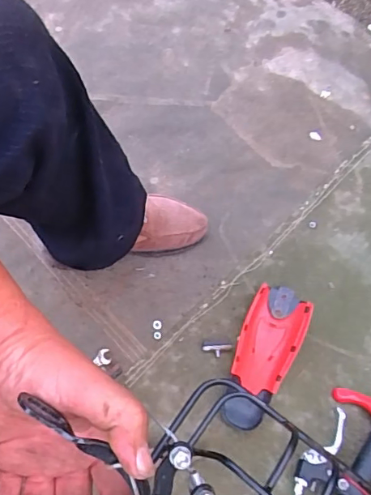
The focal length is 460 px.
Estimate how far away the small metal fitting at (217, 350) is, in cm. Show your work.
Opposite edges: (201, 349), (232, 349)
Physical size: about 4.5 cm
Size in the image = 232 - 201 = 31 px
Depth = focal length * physical size / size in the image = 460 * 4.5 / 31 = 66.8 cm
